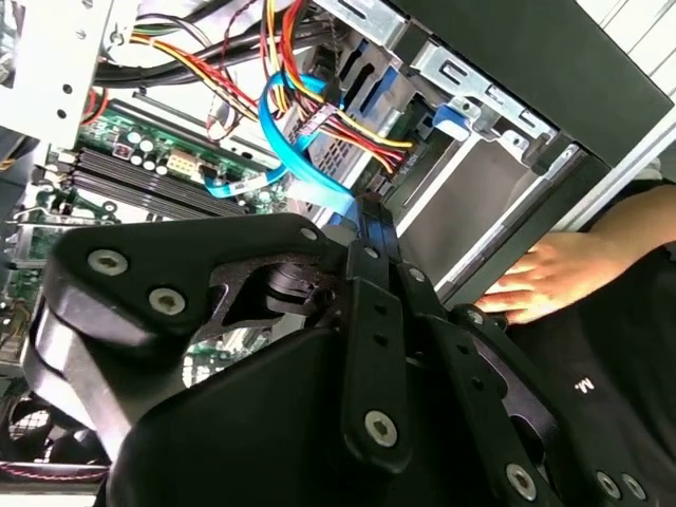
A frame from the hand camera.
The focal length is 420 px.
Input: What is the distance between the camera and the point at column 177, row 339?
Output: I'd say 6.9 cm.
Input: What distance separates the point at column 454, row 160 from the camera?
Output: Maybe 20.6 cm.
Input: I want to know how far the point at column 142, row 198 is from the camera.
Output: The depth is 32.9 cm.
